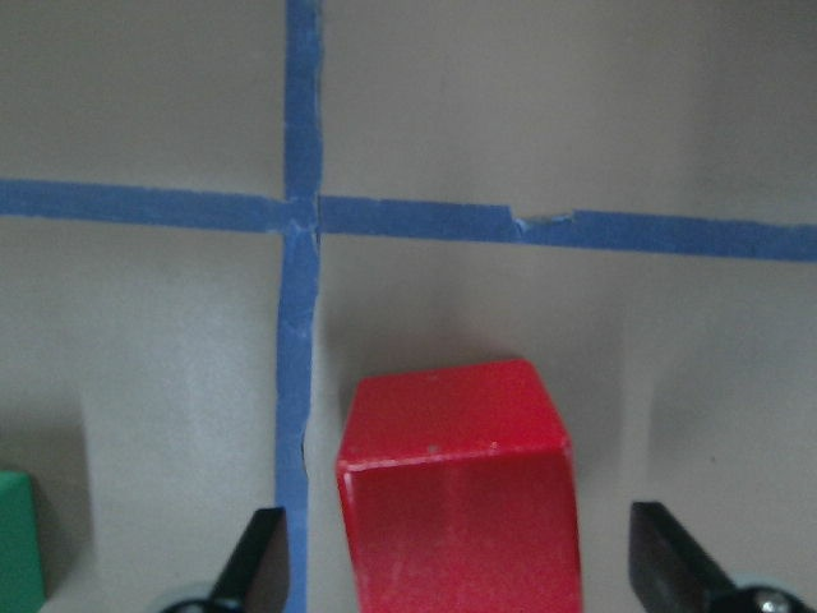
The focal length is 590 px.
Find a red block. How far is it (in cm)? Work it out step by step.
Position in the image: (455, 471)
Endpoints: (342, 505), (572, 483)
Size in the image = √((572 − 342)² + (505 − 483)²) = 231 px
Real size ≈ 4.7 cm
Depth = focal length × real size / size in the image = 590 × 4.7 / 231 = 12.0 cm
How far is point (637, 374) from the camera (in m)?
0.165
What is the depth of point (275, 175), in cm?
15.4
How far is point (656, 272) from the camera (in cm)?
15.8
